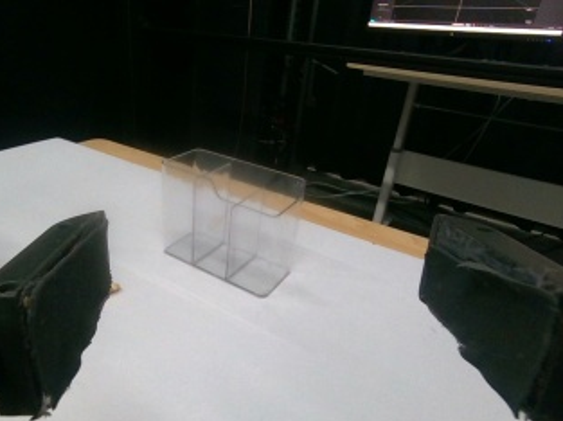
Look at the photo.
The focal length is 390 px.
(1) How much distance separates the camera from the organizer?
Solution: 13.5 inches
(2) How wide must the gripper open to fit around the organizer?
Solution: 5.3 inches
